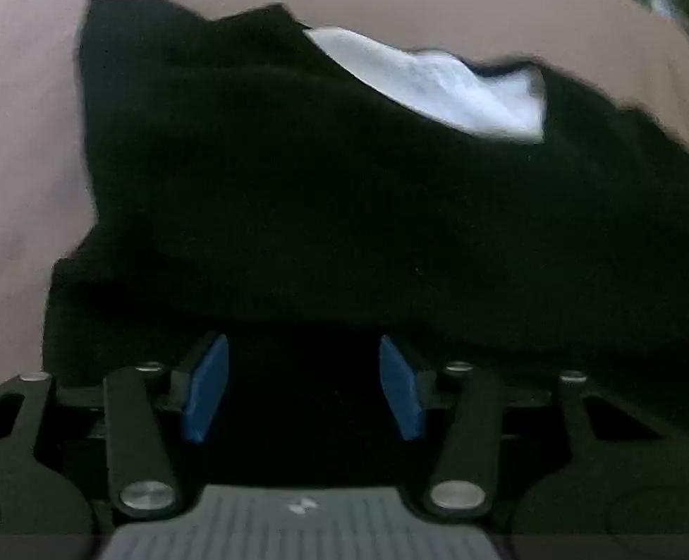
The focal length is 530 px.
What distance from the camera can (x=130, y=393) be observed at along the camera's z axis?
3.50 inches

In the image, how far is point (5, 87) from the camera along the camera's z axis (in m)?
0.219

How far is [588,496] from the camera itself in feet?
0.208

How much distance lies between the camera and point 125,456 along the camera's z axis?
0.232 feet

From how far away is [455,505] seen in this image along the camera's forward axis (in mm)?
63

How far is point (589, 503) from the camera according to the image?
62mm

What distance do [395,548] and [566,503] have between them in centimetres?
2.4

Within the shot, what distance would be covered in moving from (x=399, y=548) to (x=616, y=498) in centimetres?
3.2

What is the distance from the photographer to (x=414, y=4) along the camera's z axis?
37.7 centimetres

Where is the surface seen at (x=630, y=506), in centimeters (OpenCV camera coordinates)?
(4.0, 3.2, 6.0)

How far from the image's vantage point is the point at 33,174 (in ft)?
0.661

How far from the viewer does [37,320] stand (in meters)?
0.172

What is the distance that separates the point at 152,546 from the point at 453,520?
38 mm

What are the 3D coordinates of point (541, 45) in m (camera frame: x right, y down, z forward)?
(0.178, -0.204, 0.412)

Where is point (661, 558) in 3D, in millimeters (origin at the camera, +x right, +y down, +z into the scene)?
(41, 36, 51)
